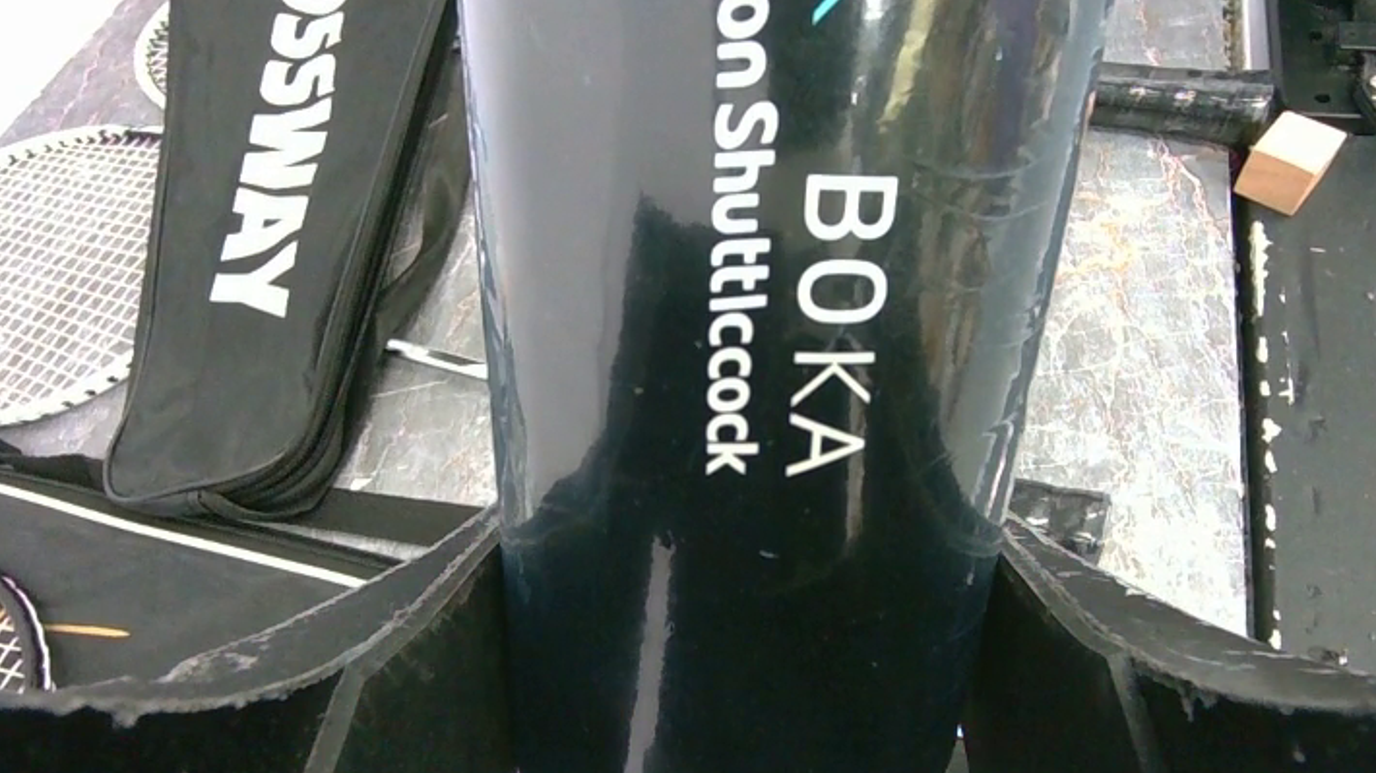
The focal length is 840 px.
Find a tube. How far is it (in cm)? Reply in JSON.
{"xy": [781, 103], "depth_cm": 6.7}
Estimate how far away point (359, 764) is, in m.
0.078
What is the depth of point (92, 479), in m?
0.349
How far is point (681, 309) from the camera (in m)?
0.074
